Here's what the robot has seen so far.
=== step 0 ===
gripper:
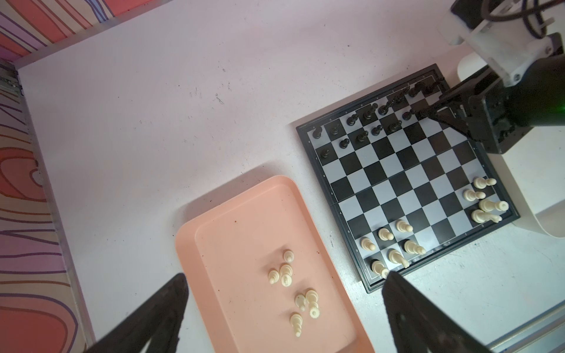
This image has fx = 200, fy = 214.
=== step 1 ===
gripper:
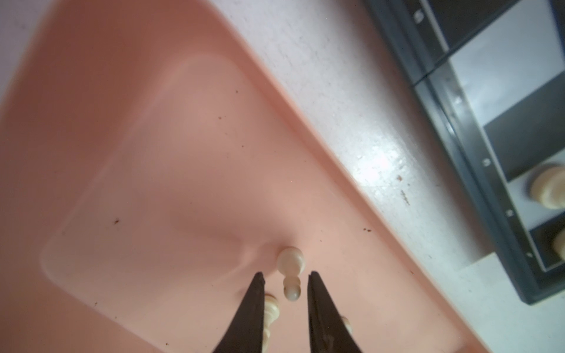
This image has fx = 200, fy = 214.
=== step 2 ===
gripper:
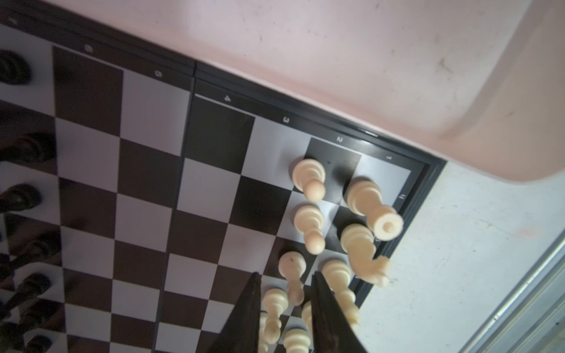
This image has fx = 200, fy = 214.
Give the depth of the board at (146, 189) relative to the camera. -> About 0.099 metres.
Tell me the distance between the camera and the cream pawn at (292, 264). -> About 0.111 metres.
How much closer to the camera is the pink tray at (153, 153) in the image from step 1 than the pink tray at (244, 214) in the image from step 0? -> 0.219 metres.
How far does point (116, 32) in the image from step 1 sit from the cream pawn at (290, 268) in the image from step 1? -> About 0.124 metres.
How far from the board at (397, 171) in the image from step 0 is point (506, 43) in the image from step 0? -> About 0.164 metres.
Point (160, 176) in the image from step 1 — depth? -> About 0.097 metres.
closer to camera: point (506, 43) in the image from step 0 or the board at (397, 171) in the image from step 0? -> Point (506, 43) in the image from step 0.
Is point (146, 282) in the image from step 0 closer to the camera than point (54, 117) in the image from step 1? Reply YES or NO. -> NO.
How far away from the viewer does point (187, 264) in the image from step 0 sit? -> About 0.277 metres.
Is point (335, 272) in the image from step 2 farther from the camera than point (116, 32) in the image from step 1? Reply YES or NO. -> YES.
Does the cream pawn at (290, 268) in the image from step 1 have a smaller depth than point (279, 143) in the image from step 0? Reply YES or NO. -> YES.
